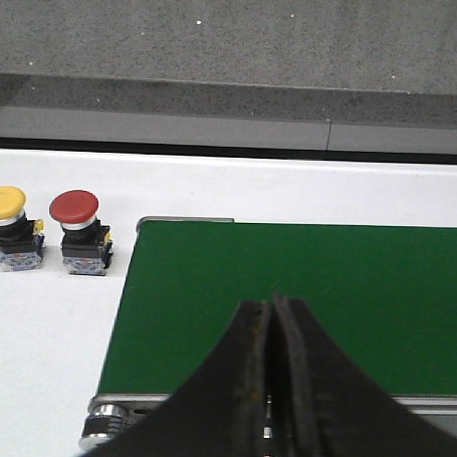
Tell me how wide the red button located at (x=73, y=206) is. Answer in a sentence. The red button located at (x=73, y=206) is roughly 0.037 m across.
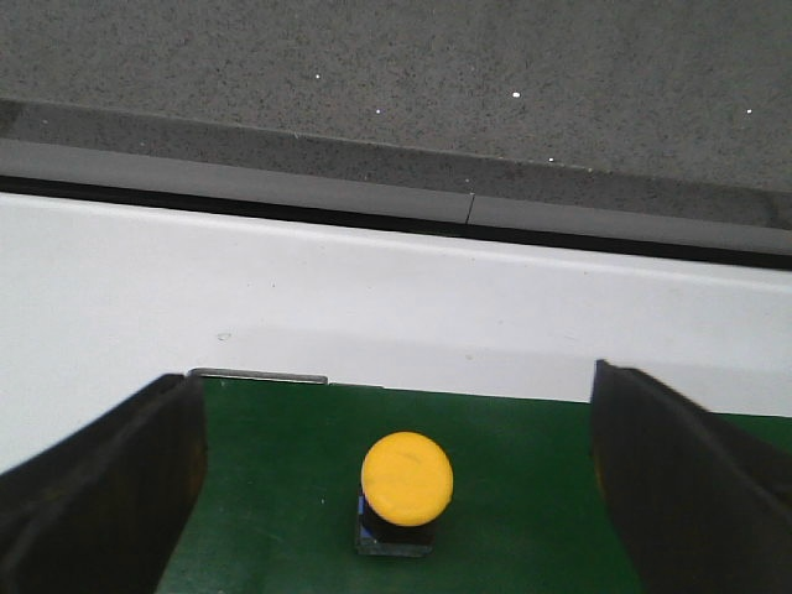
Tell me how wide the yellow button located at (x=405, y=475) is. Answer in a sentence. The yellow button located at (x=405, y=475) is roughly 0.038 m across.
